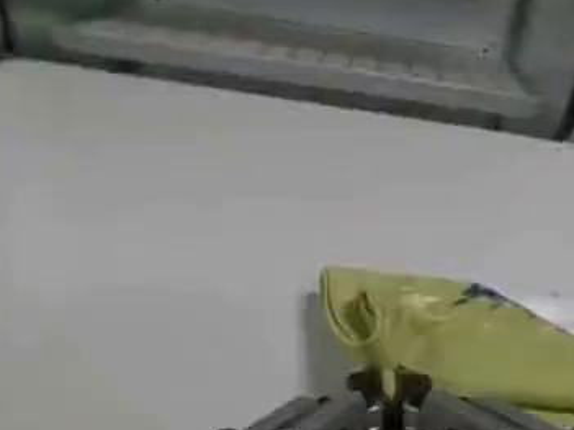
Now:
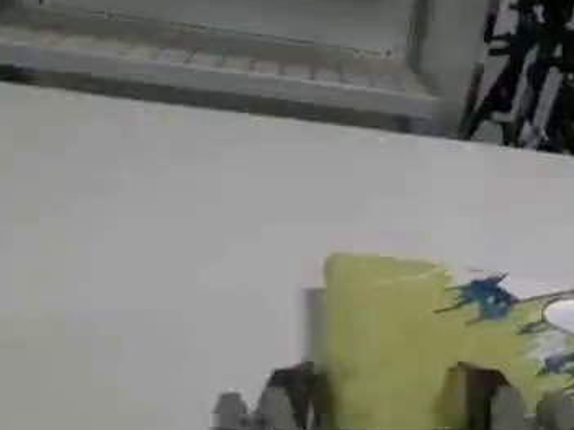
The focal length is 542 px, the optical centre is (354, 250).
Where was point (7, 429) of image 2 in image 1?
[175, 378]
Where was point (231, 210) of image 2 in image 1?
[348, 199]
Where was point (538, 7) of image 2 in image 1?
out of view
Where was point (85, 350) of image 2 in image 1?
[232, 317]
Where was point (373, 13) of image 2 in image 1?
[472, 11]
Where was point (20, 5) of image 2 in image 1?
[140, 4]
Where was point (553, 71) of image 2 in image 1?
out of view
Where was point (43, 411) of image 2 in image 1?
[202, 366]
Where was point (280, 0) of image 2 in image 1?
out of view
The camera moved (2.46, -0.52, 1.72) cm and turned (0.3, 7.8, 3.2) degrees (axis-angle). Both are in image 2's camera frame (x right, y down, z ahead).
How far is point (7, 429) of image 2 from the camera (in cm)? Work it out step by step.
Same point in image 1: (175, 378)
Lens distortion: small
Without the rotation = (175, 378) rotated by (-0.3, -7.8, -3.2) degrees = (97, 401)
Parallax in x = 97 - 7 = 90 px
Pixels from centre = 97 - 354 = -257 px
Depth = (focal length * move right - pixels from centre * move ahead) / parallax = (542 * 2.46 - (-257) * 1.72) / 90 = (1333.32 - (-442.04)) / 90 = 1775.36 / 90 = 19.7 cm
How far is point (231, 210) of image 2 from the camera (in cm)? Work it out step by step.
Same point in image 1: (348, 199)
Lens distortion: small
Without the rotation = (348, 199) rotated by (-0.3, -7.8, -3.2) degrees = (271, 204)
Parallax in x = 271 - 231 = 40 px
Pixels from centre = 271 - 354 = -83 px
Depth = (focal length * move right - pixels from centre * move ahead) / parallax = (542 * 2.46 - (-83) * 1.72) / 40 = (1333.32 - (-142.76)) / 40 = 1476.08 / 40 = 36.9 cm
